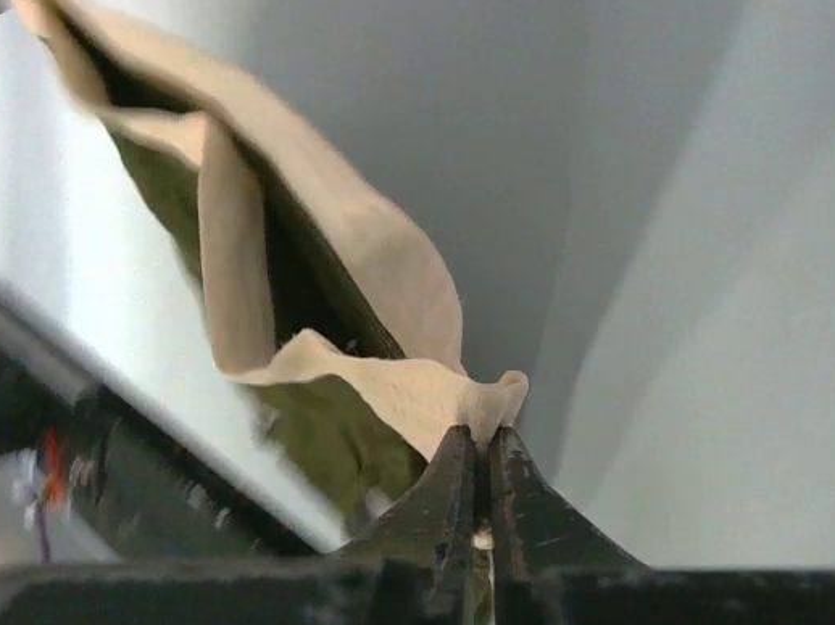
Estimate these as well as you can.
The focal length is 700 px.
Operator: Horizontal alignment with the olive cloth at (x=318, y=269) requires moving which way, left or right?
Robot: left
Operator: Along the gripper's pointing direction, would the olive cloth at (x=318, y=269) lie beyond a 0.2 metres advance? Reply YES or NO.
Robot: NO
